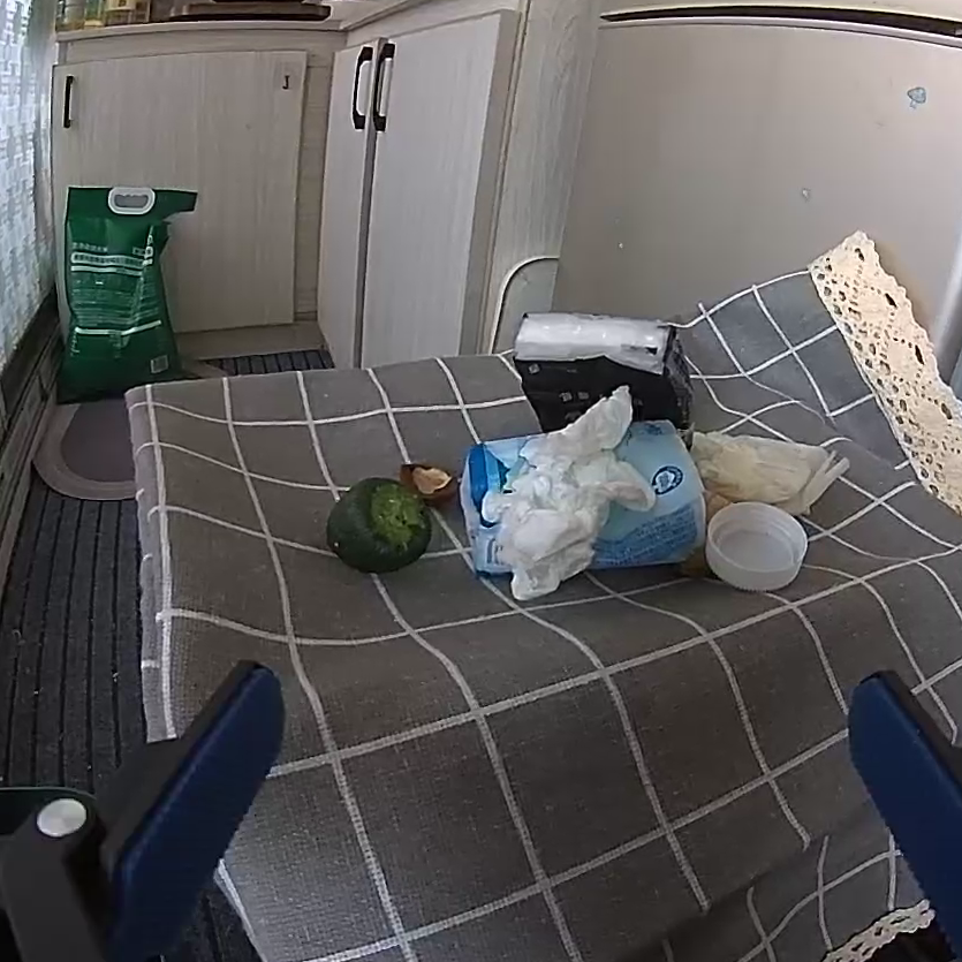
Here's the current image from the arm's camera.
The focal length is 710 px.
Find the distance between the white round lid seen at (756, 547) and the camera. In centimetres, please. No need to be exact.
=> Roughly 21 centimetres.
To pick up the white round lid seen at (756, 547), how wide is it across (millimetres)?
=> Roughly 31 millimetres.
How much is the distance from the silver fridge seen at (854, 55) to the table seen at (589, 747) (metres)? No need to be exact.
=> Roughly 0.37 metres.
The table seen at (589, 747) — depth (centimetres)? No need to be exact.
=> Roughly 15 centimetres.
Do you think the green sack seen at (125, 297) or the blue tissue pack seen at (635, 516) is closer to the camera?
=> The blue tissue pack.
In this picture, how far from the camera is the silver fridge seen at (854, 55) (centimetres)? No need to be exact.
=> Roughly 32 centimetres.
